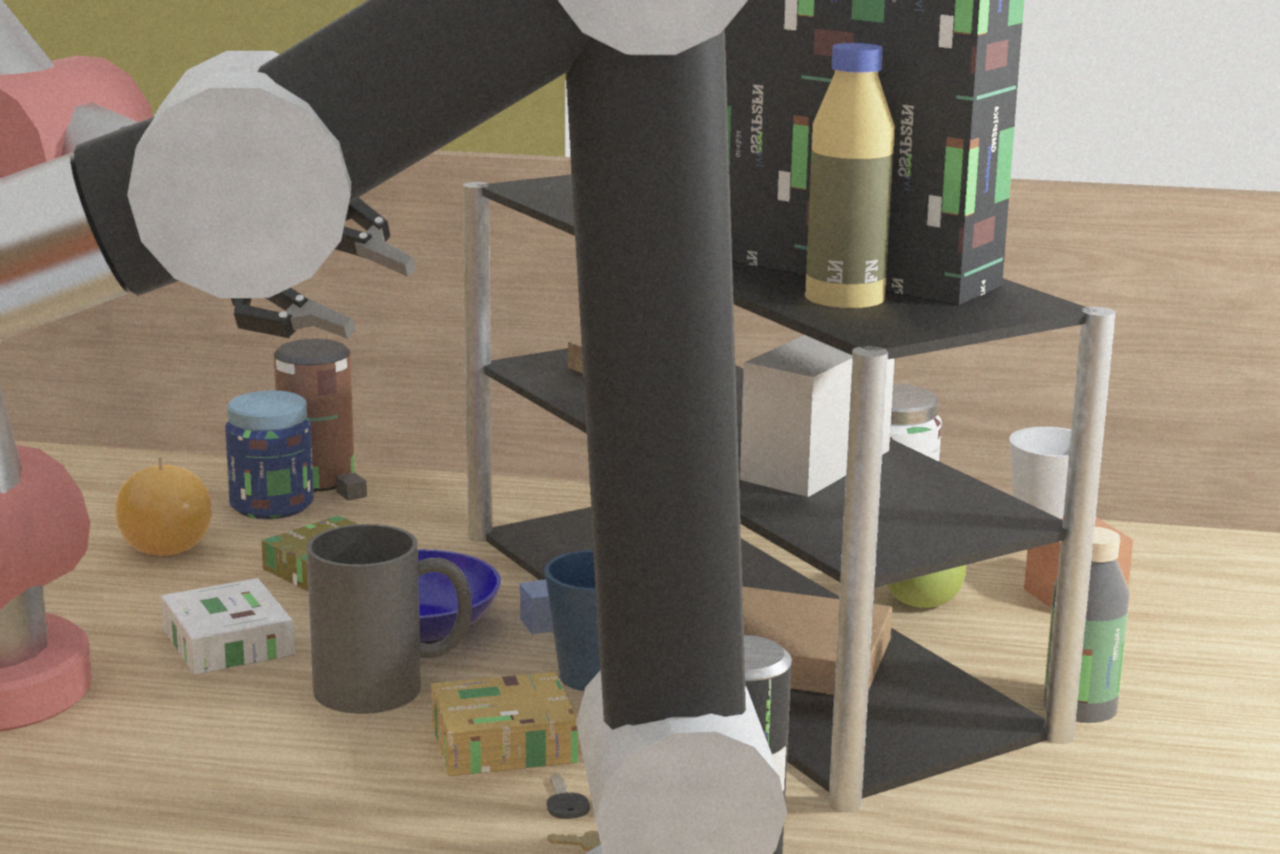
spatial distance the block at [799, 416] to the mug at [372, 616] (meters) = 0.31
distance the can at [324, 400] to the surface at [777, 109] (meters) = 0.59
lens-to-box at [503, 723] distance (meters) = 1.28
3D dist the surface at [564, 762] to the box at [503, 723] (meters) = 0.05
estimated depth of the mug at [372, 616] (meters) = 1.33
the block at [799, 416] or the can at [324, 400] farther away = can
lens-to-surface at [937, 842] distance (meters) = 1.21
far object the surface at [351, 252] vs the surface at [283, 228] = surface at [351, 252]
